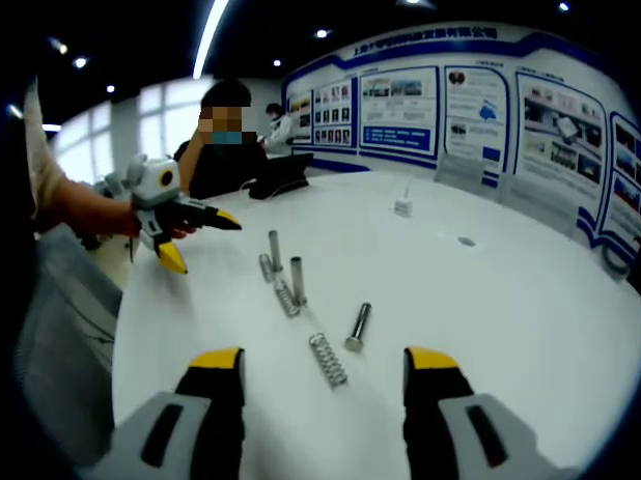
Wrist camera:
Prompt: Is distance camera to point 329,65 smaller than 100cm? Reply YES or NO.
Response: NO

Prompt: Estimate the camera's range to point 191,116. Measure in centimeters.
Response: About 321cm

Prompt: How much distance separates the camera from point 452,332 in centimeters?
Response: About 18cm

Prompt: Tell me the distance from the camera to point 333,312. Measure in centimeters.
Response: About 22cm

Prompt: How far off is point 345,334 from point 452,332 in centimeters?
Response: About 12cm

Prompt: Estimate the true distance between point 333,312 and point 284,236. Measure in centimeters.
Response: About 21cm

Prompt: Measure how far point 329,65 and point 191,116 are from each other. Measure in centimeters.
Response: About 271cm

Prompt: Find the depth of point 393,104. Measure in centimeters.
Response: About 206cm

